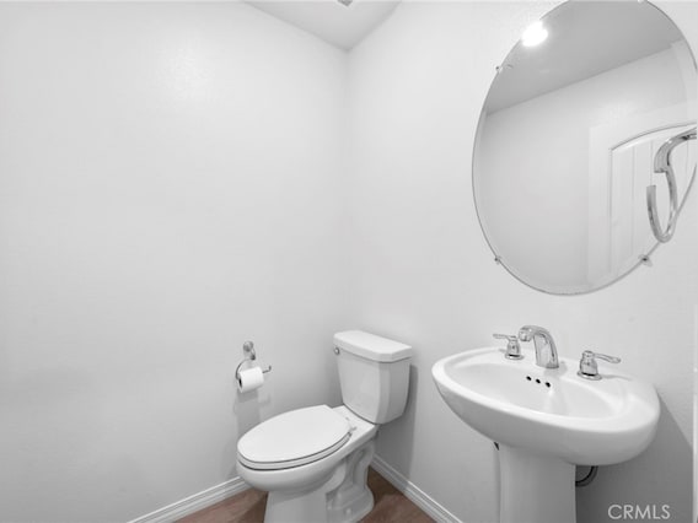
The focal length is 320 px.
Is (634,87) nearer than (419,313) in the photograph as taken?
Yes

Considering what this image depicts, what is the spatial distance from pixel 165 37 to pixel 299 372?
1.70 metres

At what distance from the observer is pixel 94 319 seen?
126 cm

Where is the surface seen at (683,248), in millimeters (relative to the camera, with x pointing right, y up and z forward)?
(839, 32, 793)

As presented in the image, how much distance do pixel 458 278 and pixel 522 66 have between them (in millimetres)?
784

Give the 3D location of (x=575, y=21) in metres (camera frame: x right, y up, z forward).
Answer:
(0.70, 0.74, 0.98)

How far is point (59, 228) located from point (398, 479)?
1.83m

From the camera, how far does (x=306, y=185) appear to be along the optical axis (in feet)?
5.86

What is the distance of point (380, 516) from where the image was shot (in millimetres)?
1414

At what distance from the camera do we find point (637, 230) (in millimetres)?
876

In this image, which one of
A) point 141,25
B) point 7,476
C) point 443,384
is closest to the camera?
point 443,384

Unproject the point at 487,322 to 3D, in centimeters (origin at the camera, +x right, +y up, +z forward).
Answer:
(52, -23, 121)

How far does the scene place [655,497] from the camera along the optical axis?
33.1 inches

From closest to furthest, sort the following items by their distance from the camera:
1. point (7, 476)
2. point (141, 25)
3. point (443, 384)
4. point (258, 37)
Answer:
1. point (443, 384)
2. point (7, 476)
3. point (141, 25)
4. point (258, 37)

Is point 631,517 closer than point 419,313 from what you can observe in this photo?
Yes

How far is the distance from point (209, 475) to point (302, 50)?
2.21 m

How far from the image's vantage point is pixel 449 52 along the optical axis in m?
1.33

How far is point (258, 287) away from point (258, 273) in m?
0.07

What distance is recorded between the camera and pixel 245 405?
1.59m

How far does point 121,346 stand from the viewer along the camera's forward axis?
4.29 feet

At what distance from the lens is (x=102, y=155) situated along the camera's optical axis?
1.27 metres

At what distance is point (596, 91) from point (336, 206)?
1.27 m

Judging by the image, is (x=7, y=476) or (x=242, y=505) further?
(x=242, y=505)
